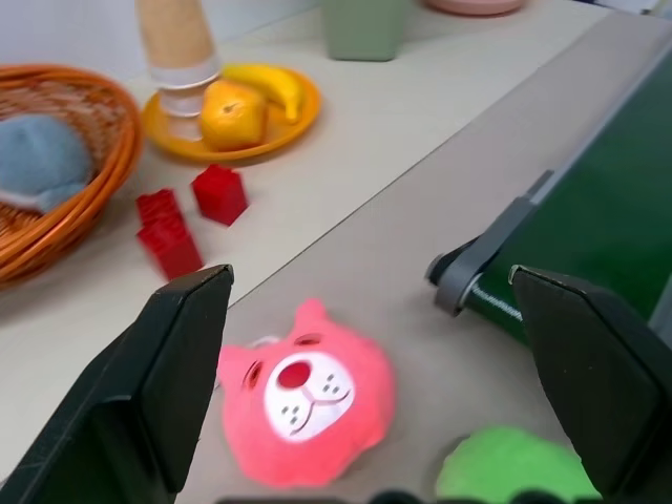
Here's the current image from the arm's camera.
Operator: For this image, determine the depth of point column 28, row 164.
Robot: Approximately 0.319 m.
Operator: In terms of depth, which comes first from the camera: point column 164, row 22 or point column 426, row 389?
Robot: Point column 426, row 389.
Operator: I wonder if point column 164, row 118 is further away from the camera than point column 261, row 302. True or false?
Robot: True.
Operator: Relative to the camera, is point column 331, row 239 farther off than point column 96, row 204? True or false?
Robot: True.
